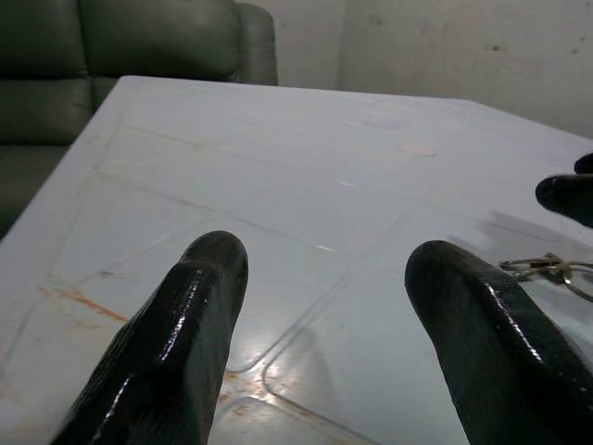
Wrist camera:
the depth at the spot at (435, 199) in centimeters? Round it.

35

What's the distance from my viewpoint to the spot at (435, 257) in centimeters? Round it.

9

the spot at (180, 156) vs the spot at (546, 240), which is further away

spot at (180, 156)

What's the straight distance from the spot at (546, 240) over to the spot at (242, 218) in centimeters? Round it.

24

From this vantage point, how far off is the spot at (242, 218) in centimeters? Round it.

28

